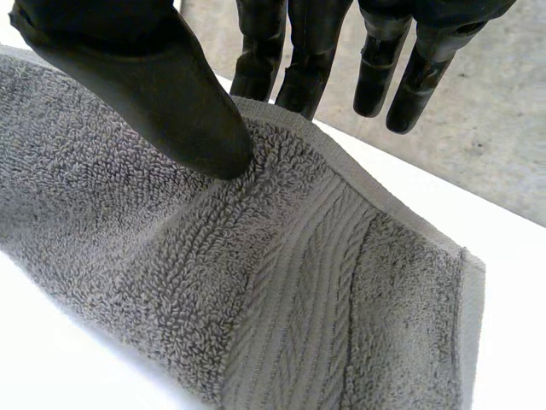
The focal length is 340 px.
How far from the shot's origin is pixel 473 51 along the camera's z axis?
0.53 meters

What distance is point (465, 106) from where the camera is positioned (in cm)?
55.4

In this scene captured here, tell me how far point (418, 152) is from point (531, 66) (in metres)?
0.20

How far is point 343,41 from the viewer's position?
2.134 feet

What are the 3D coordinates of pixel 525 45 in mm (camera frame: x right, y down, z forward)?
(377, -231, 493)

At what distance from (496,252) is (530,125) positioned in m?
0.22

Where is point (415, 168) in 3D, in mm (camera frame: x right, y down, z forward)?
(265, -61, 612)

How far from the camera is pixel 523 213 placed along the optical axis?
539 millimetres

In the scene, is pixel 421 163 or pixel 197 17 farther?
pixel 197 17

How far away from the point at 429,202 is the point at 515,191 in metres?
0.15

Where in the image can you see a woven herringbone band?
(294, 299)

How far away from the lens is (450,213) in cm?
50.2

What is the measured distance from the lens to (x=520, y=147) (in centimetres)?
52.3

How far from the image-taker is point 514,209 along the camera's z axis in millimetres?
546

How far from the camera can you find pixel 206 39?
86.2cm

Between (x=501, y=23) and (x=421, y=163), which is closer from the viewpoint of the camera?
(x=501, y=23)

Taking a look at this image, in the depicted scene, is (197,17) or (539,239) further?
(197,17)

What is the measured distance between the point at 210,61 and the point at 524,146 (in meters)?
0.71
